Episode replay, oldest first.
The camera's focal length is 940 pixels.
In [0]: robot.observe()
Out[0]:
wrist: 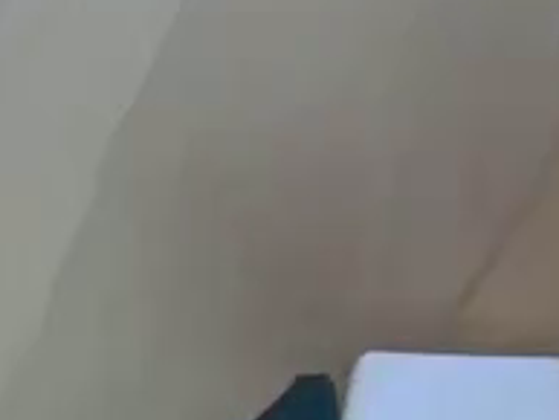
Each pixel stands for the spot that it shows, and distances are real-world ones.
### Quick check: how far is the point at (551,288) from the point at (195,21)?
0.052m

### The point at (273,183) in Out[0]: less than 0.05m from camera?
nope

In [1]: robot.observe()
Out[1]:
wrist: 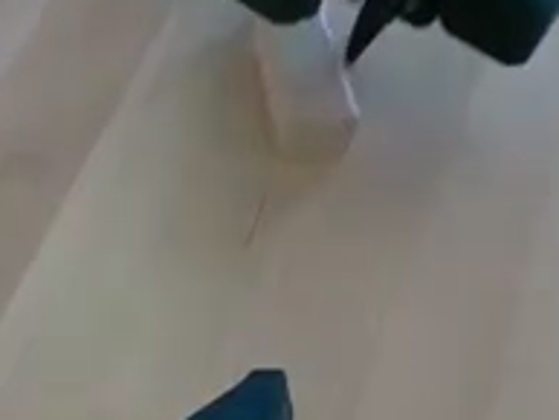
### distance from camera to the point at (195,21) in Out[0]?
0.112m

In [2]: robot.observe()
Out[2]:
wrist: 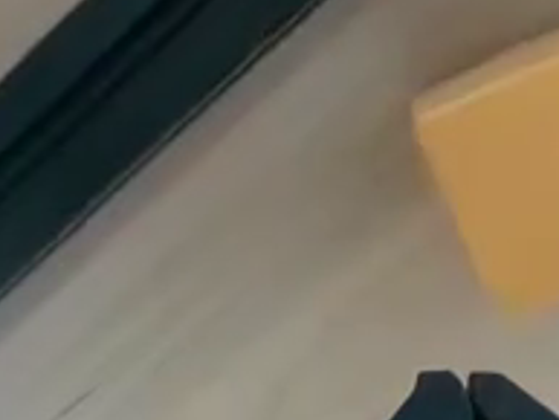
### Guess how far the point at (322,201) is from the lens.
0.149m

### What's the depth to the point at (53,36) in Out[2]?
0.134m

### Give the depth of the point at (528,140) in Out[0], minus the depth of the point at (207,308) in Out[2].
-0.049m

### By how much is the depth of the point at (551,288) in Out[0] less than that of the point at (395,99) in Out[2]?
0.036m

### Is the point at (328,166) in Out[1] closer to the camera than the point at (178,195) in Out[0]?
nope

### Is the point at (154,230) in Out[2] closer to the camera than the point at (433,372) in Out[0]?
nope

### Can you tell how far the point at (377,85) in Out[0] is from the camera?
0.109m

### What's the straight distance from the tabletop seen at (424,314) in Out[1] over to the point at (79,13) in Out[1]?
0.203m

